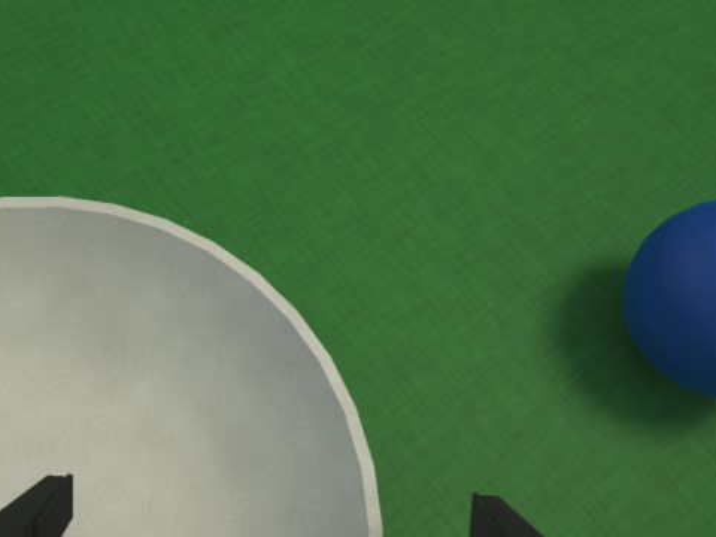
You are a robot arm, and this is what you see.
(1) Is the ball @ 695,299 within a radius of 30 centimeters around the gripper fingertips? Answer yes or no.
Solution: Yes.
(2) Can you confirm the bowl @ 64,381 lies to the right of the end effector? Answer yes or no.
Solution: No.
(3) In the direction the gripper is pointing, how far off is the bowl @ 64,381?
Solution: 5.9 centimeters.
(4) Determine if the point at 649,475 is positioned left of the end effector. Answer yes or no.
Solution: No.
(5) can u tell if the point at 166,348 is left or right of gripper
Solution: Left.
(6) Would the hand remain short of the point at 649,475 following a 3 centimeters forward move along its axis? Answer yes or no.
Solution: Yes.
